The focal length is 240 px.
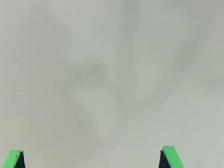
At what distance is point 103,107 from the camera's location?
29.5 cm

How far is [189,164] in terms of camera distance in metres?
0.310

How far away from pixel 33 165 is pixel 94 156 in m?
0.080

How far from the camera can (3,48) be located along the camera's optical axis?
0.914 ft

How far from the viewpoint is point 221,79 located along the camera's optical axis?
0.309 metres

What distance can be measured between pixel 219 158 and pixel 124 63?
0.193 metres

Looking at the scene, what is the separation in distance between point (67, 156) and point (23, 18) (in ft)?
0.601

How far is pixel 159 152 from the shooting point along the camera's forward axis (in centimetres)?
30.4

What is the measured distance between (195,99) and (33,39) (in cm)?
21.9

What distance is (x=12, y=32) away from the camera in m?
0.279

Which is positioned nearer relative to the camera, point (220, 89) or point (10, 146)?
point (10, 146)

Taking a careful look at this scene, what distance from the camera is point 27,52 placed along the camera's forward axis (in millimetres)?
282

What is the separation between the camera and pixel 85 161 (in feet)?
0.971

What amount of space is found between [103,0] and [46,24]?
0.075 m

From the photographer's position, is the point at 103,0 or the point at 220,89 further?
the point at 220,89

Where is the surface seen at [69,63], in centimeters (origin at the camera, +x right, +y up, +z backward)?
(-5.1, 2.5, -28.8)

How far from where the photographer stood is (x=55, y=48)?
0.936ft

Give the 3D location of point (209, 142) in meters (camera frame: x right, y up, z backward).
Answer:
(0.136, -0.080, -0.312)

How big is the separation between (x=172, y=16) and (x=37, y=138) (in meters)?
0.232

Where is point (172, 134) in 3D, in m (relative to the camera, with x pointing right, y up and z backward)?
(0.080, -0.065, -0.305)
